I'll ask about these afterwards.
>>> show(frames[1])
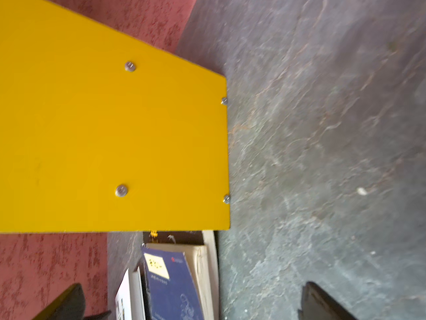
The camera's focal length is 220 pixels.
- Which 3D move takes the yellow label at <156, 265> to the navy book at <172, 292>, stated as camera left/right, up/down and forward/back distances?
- right by 0.027 m, down by 0.022 m, back by 0.035 m
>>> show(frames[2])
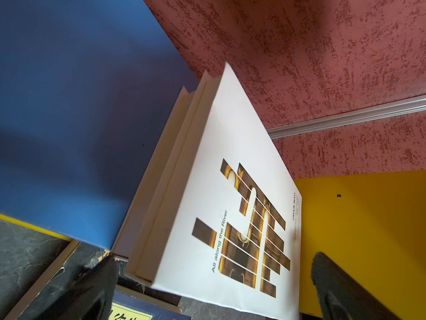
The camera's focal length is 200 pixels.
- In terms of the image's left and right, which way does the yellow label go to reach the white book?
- right
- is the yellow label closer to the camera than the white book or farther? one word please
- farther
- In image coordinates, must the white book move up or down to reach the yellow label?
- down
